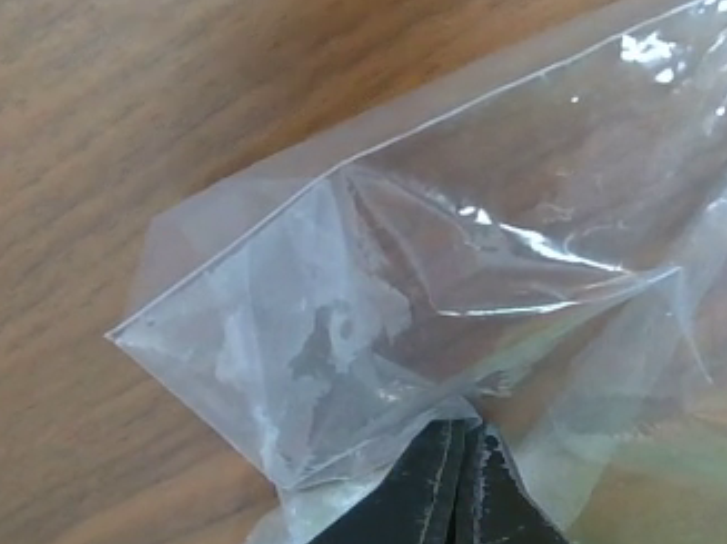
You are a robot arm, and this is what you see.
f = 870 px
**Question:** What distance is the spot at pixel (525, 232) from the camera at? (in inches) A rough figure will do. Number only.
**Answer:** 5

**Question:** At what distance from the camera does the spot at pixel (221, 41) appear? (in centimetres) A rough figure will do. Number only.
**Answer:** 12

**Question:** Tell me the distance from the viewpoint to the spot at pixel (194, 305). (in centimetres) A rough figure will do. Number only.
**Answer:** 14

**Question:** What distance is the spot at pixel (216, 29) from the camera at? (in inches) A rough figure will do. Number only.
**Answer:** 5

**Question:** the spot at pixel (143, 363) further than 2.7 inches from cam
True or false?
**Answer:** true

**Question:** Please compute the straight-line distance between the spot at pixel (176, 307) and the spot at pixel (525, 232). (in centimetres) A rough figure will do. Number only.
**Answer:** 6

